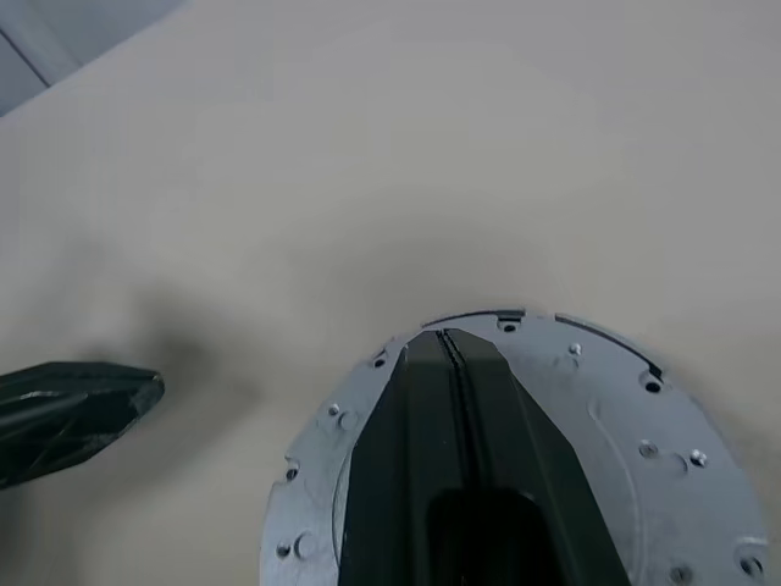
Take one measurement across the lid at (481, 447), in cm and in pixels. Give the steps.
True size: about 8.8 cm
Edges: (291, 447), (726, 447)
Size in pixels = 726 - 291 = 435 px
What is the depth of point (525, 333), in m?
0.11
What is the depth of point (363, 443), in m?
0.07
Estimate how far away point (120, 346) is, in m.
0.21
